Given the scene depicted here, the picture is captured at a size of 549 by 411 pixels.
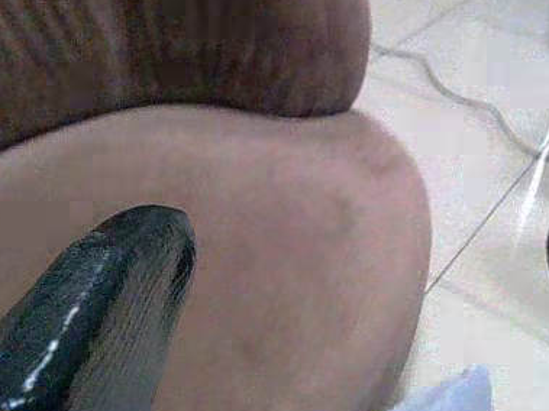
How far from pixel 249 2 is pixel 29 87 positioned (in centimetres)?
28.5

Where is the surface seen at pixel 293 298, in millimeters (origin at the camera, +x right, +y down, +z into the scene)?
(17, 84, 543)

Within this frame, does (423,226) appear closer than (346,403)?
No

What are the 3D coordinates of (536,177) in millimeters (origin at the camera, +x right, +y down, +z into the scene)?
(571, -61, 1245)

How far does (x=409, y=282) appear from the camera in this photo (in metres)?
0.605

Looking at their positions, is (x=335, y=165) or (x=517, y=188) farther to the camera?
(x=517, y=188)

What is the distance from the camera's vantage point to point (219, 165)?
680 millimetres

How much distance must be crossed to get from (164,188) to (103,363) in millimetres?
587

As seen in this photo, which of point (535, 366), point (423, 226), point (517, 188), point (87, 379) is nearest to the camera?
point (87, 379)

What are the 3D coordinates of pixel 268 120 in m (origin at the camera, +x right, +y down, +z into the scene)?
(-0.007, -0.111, 0.778)

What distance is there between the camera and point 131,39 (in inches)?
30.42

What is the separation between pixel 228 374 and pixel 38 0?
49.9cm

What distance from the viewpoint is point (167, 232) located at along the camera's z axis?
0.301ft

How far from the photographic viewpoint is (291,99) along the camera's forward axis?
2.542 ft

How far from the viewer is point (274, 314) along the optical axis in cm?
52.9

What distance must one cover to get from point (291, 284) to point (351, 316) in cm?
6.2

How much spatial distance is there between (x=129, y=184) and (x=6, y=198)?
130mm

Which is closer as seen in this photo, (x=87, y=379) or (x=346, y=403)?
(x=87, y=379)

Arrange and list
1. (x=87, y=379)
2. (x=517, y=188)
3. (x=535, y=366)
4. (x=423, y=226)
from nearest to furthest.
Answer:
(x=87, y=379) < (x=423, y=226) < (x=535, y=366) < (x=517, y=188)

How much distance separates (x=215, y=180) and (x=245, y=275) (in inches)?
5.61

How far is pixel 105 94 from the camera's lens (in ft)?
2.609

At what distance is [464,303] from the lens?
1.012 metres

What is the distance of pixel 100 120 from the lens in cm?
78.9
